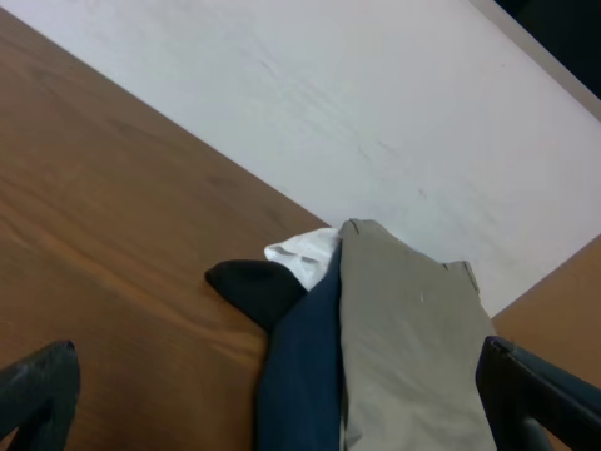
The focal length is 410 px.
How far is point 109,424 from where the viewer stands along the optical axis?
225mm

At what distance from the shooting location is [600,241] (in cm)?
66.7

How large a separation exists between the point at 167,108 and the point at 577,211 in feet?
2.100

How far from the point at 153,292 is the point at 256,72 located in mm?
350

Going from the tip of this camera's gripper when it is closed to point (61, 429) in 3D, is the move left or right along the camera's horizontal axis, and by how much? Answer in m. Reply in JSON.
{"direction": "left", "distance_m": 0.046}

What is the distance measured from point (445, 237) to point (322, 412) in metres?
0.454

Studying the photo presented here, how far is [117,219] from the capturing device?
1.147ft

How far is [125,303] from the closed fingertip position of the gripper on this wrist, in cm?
23.3

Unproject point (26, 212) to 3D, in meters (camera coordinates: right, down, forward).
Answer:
(-0.207, -0.010, 0.292)

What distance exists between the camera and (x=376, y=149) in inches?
23.64

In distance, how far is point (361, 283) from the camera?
429mm

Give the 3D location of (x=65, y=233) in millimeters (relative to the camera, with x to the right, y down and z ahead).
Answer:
(-182, 6, 302)

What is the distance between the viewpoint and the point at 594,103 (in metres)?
0.575

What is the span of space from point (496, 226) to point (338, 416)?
480 millimetres

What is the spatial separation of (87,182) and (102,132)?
0.336ft

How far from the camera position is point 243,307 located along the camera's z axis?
1.205 ft

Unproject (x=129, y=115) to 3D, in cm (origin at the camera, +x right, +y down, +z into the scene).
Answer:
(-21.8, -13.9, 50.2)

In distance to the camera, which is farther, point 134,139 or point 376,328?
point 134,139

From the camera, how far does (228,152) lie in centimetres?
59.8

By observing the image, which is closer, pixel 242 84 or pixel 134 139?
pixel 134 139

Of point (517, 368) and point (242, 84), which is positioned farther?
point (242, 84)

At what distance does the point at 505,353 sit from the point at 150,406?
0.228m

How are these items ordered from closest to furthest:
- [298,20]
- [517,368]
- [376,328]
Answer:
[517,368], [376,328], [298,20]

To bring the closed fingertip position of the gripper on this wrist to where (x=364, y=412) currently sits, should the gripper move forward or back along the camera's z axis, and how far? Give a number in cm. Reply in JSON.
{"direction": "forward", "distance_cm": 21.0}

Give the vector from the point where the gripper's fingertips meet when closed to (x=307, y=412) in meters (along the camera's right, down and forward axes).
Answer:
(0.011, 0.096, 0.189)

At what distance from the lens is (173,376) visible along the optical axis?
0.275 m

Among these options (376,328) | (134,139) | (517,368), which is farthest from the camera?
(134,139)
